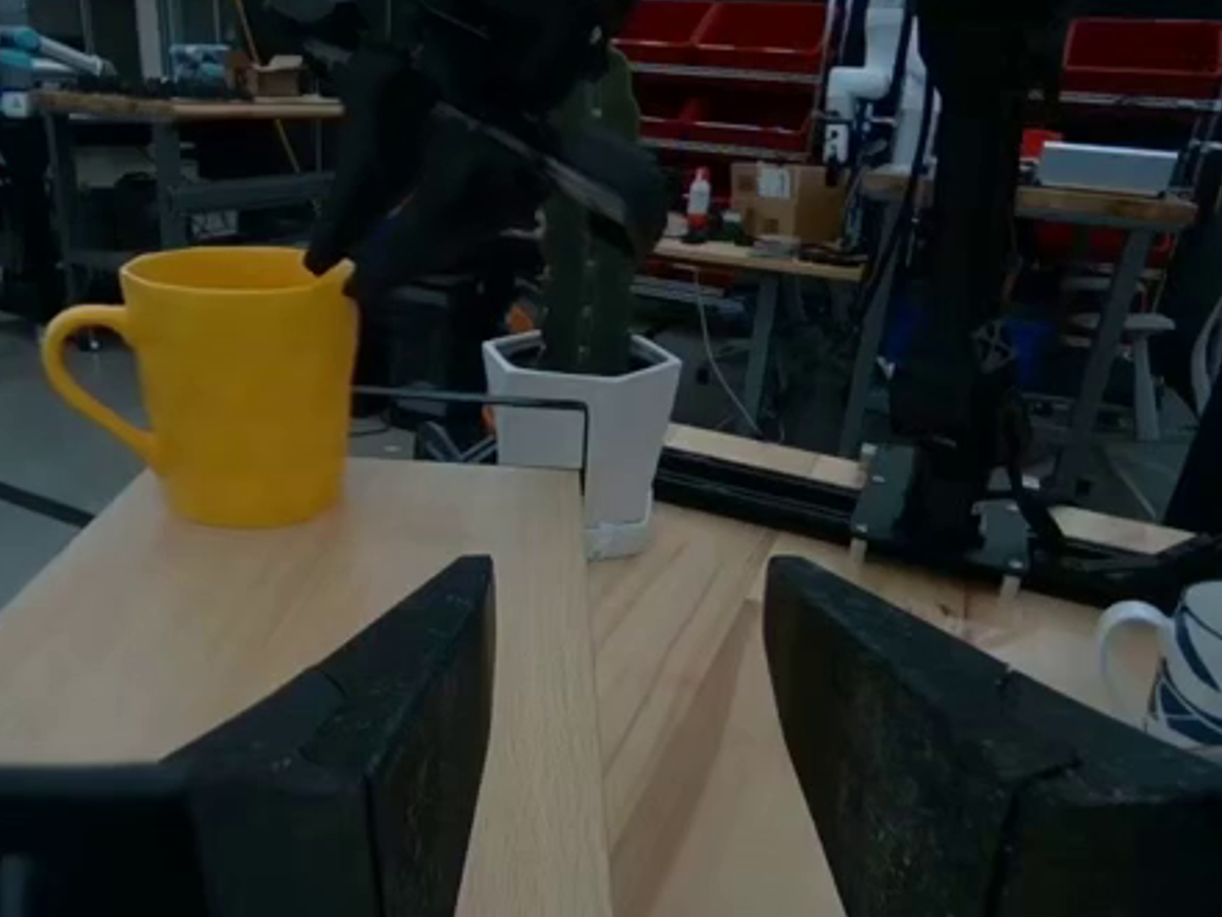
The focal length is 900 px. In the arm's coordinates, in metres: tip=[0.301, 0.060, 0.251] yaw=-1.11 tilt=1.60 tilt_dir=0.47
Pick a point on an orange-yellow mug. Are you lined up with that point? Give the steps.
Orange-yellow mug: pixel (239, 328)
Spot straight below the gripper: below the picture
Gap right in the picture ≈ -0.125 m
Gap up in the picture ≈ 0.216 m
Picture right, in the arm's axes = (cos(yaw), sin(yaw)) = (cos(-1.11), sin(-1.11)) = (0.445, -0.896)
Picture up, in the arm's axes = (-sin(yaw), cos(yaw)) = (0.896, 0.445)
Move = gap right · picture right + gap up · picture up = -0.125 · (0.445, -0.896) + 0.216 · (0.896, 0.445) = (0.138, 0.208) m
Goal = tip + move = (0.301, 0.060) + (0.138, 0.208) = (0.439, 0.268) m
Distance to move = √(0.138² + 0.208²) = 0.250 m
Lined up (within 0.02 m)? 0.250 ≥ 0.02, so no
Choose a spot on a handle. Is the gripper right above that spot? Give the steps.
Handle: pixel (1131, 610)
Spot straight below the gripper: below the picture
Gap right in the picture ≈ 0.292 m
Gap up in the picture ≈ 0.306 m
Picture right, in the arm's axes = (cos(yaw), sin(yaw)) = (cos(-1.11), sin(-1.11)) = (0.445, -0.896)
Picture up, in the arm's axes = (-sin(yaw), cos(yaw)) = (0.896, 0.445)
Move = gap right · picture right + gap up · picture up = 0.292 · (0.445, -0.896) + 0.306 · (0.896, 0.445) = (0.404, -0.125) m
Goal = tip + move = (0.301, 0.060) + (0.404, -0.125) = (0.705, -0.065) m
Distance to move = √(0.404² + (-0.125)²) = 0.423 m
Lined up (within 0.02 m)? 0.423 ≥ 0.02, so no
